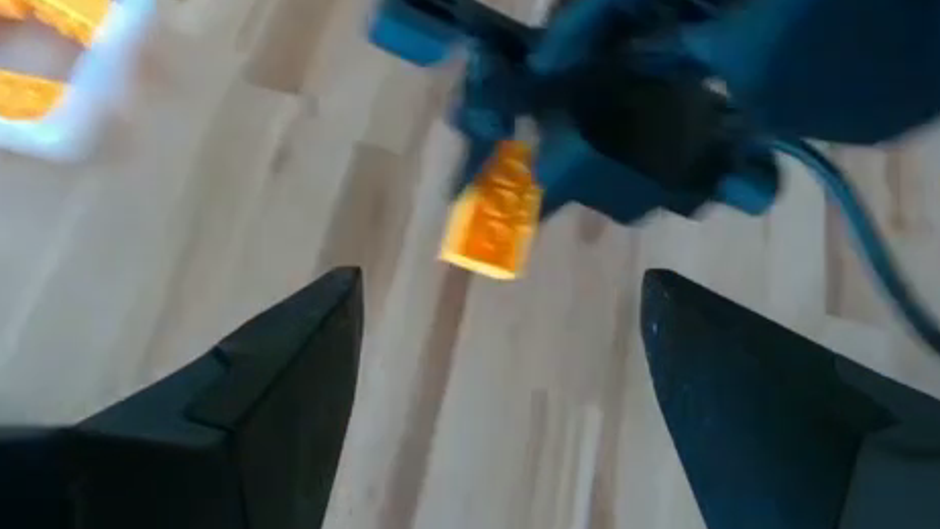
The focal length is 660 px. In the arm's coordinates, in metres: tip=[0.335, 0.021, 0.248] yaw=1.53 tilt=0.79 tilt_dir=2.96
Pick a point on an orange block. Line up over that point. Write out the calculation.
Orange block: at (13, 96)
Going straight down, the gripper lands at: (408, 429)
Offset right in the image ≈ -0.225 m
Offset up in the image ≈ 0.168 m
Image right, in the arm's axes = (cos(yaw), sin(yaw)) = (cos(1.53), sin(1.53)) = (0.041, 0.999)
Image up, in the arm's axes = (-sin(yaw), cos(yaw)) = (-0.999, 0.041)
Move = offset right × image right + offset up × image up = -0.225 × (0.041, 0.999) + 0.168 × (-0.999, 0.041) = (-0.177, -0.218) m
Goal = tip + move = (0.335, 0.021) + (-0.177, -0.218) = (0.158, -0.197) m
Distance to move = √((-0.177)² + (-0.218)²) = 0.281 m
Lined up before moving (within 0.02 m)? 0.281 ≥ 0.02, so no
